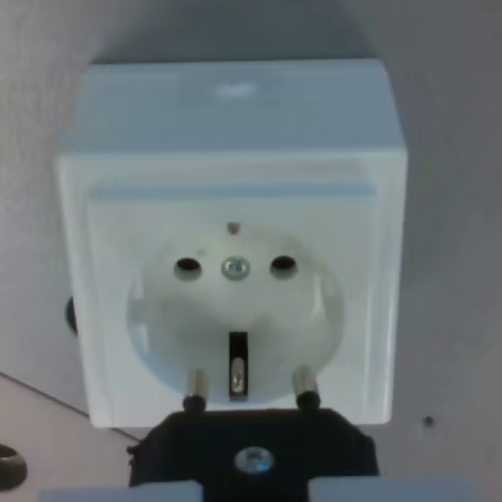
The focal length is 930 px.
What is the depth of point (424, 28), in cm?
18.9
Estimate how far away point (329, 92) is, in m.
0.18
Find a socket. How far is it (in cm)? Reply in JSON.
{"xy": [234, 192], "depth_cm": 15.7}
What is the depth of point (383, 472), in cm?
24.7
